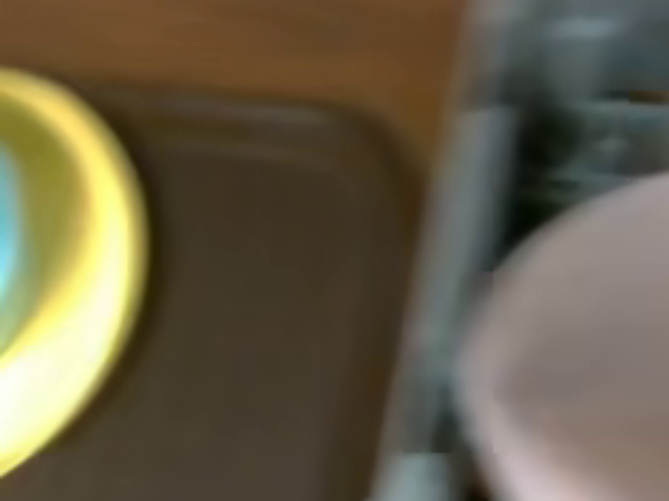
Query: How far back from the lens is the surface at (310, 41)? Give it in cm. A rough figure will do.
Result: 39
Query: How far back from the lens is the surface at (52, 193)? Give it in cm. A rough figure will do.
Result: 36
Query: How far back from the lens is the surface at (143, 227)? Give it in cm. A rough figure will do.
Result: 36
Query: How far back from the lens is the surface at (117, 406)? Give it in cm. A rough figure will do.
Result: 33
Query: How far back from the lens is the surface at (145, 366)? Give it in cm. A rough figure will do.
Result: 34
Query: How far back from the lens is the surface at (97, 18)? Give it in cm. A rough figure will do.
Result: 41
